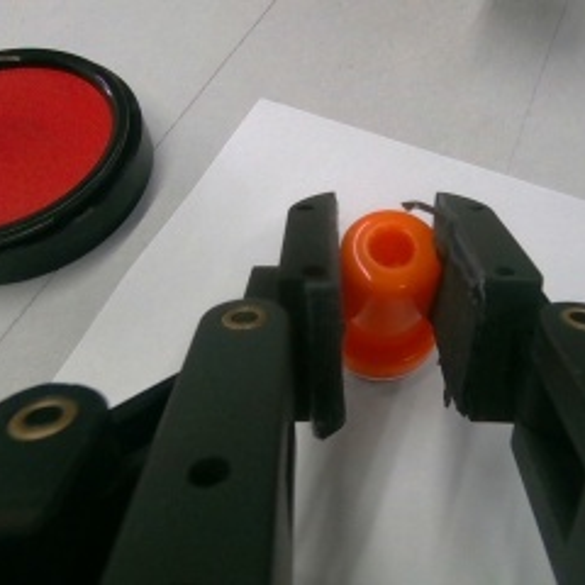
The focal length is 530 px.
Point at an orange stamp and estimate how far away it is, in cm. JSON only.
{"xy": [391, 293], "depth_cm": 9.5}
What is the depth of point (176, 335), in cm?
11.7
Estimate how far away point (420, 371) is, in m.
0.108
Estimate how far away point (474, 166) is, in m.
0.143
